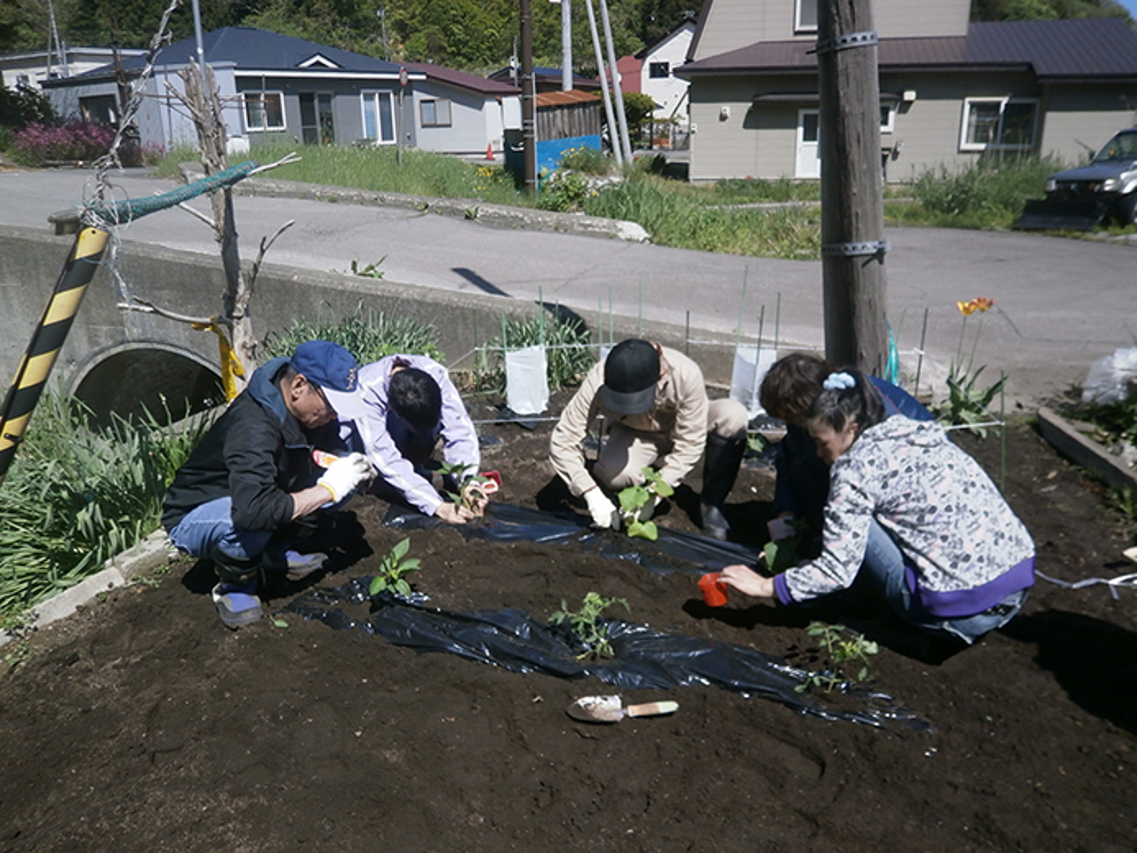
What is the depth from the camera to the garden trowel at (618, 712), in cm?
299.4
